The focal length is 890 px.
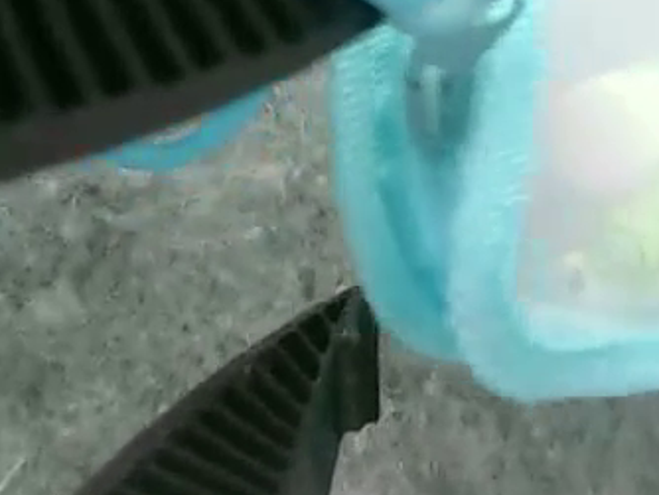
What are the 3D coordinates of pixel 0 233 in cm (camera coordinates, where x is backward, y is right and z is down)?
(-21.3, -7.3, -0.4)

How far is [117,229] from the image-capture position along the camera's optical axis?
217 millimetres

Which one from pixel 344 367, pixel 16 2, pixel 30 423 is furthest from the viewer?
pixel 30 423

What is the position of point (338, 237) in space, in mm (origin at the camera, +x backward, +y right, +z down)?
(-226, 2, -2)

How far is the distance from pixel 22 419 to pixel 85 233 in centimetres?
4.2

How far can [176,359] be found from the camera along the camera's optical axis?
0.215m

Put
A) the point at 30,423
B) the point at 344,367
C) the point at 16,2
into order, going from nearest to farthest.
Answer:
1. the point at 16,2
2. the point at 344,367
3. the point at 30,423

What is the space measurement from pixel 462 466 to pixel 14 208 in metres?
0.122

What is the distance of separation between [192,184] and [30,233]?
3.7 cm

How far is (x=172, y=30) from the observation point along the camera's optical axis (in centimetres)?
8.3

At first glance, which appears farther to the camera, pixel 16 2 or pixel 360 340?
pixel 360 340

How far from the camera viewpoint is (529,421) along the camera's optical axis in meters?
0.228

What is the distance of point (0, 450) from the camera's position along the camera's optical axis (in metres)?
0.206

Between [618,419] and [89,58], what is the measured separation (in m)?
0.192

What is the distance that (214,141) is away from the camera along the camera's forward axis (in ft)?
0.722

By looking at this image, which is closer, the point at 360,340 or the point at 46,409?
the point at 360,340

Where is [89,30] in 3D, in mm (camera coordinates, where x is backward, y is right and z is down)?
(-79, -20, -19)

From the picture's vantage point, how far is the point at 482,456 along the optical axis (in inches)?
8.82

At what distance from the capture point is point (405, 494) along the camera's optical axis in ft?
0.720

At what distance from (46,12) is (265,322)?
149 millimetres

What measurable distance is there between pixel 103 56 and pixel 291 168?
5.84 inches

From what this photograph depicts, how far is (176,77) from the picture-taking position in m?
0.083

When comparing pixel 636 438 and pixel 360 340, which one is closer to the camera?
pixel 360 340
